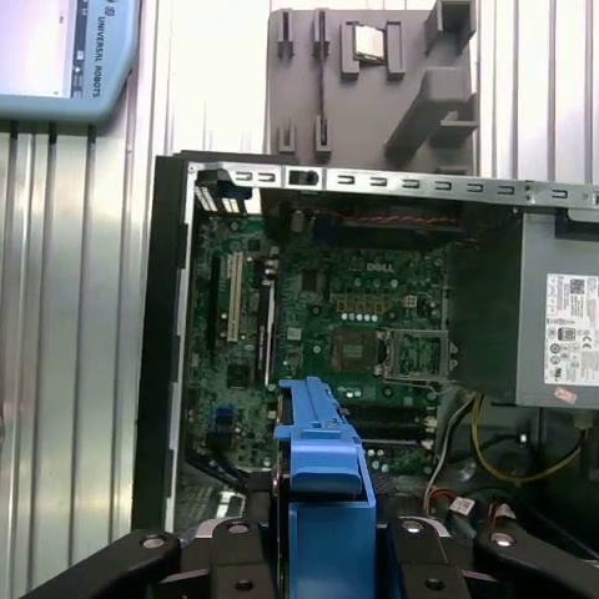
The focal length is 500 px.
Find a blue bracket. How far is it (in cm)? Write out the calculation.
Location: (332, 518)
Endpoints: (291, 492), (371, 485)
Size in the image = √((371 - 291)² + (492 - 485)²) = 80 px
Physical size ≈ 2.0 cm
Distance = focal length · physical size / size in the image = 500 · 2.0 / 80 = 12.5 cm
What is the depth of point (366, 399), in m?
0.481
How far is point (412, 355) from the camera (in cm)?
48.1
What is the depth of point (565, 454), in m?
0.418
